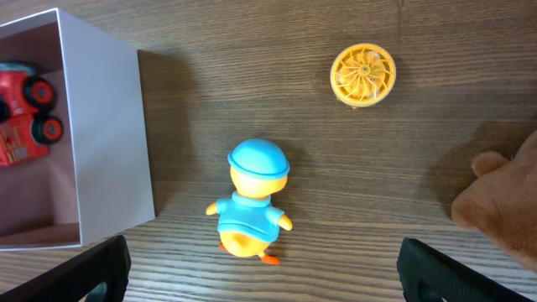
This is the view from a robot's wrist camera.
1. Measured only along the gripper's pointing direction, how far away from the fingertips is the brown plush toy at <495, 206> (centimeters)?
7.7 centimeters
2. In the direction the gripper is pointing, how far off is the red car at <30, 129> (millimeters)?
202 millimeters
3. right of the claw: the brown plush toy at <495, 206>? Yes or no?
yes
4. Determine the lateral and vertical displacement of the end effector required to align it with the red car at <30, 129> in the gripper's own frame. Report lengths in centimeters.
left 25.7 centimeters, down 3.0 centimeters
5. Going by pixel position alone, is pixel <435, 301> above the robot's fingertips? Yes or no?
no
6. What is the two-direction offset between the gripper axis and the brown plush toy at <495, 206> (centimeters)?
right 15.2 centimeters, down 3.8 centimeters
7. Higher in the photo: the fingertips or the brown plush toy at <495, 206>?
the brown plush toy at <495, 206>
